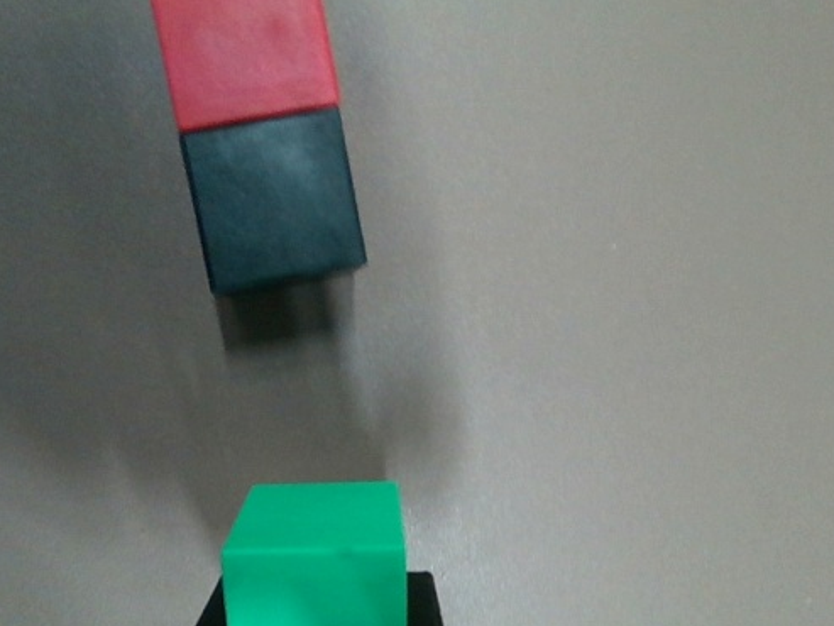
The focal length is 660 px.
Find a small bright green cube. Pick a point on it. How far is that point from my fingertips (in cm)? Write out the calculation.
Where the fingertips would meet: at (326, 606), depth: about 16.4 cm
Small bright green cube: at (315, 552), depth: about 12.2 cm
Forward = object depth - fingertip depth = 12.2 - 16.4 = -4.2 cm
Right of the fingertips: about 0.1 cm
Down from the fingertips: about -2.5 cm
Straight-line distance = sqrt(forward^2 + right^2 + down^2) = sqrt((-4.2)^2 + 0.1^2 + (-2.5)^2) = 4.9 cm
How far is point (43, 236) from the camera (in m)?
0.17
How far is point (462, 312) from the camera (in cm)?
18.3
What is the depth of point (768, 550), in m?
0.20
